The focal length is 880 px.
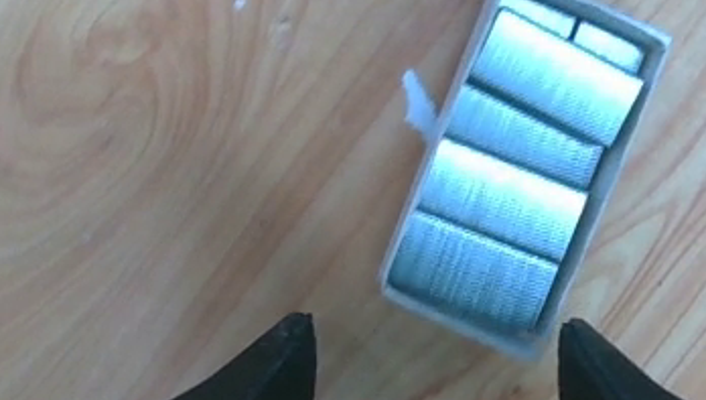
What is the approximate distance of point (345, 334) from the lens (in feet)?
0.515

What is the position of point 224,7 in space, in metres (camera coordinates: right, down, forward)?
(-0.021, -0.032, 0.150)

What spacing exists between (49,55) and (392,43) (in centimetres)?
5.7

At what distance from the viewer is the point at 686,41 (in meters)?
0.151

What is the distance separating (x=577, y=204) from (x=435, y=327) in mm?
35

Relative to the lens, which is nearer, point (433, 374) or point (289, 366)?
point (289, 366)

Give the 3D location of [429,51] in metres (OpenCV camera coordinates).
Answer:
(0.013, -0.025, 0.151)

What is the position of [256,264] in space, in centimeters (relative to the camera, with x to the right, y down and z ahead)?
(-1.6, 1.1, 15.5)

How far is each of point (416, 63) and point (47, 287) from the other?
0.243 ft

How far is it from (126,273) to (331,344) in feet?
0.123

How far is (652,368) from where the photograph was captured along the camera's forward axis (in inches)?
6.23

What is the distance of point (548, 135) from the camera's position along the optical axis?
141 mm

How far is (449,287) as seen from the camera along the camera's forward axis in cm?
14.3

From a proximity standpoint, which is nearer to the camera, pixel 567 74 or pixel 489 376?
pixel 567 74

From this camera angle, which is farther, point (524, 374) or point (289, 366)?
point (524, 374)

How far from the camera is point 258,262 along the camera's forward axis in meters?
0.155

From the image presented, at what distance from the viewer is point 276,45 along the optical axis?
0.494ft

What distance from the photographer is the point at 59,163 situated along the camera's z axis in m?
0.153

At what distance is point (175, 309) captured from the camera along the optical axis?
0.512 feet

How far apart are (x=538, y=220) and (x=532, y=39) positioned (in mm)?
29
